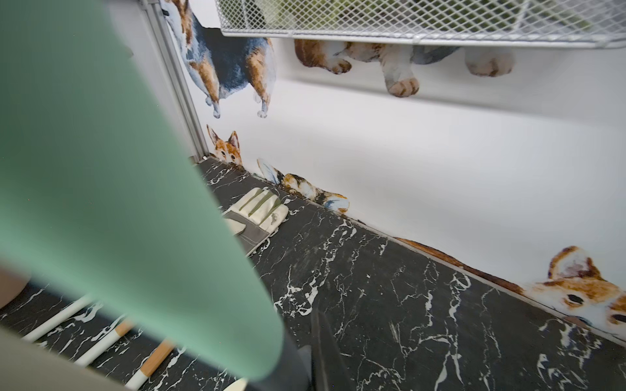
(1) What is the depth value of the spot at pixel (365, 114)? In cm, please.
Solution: approximately 37.2 cm
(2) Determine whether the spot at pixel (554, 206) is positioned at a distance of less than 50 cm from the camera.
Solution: yes
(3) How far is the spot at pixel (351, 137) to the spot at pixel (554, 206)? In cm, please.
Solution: approximately 29.5 cm
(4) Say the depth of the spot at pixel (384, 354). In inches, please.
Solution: approximately 11.7 in
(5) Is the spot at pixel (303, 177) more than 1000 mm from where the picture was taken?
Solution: no
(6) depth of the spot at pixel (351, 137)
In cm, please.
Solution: approximately 40.9 cm
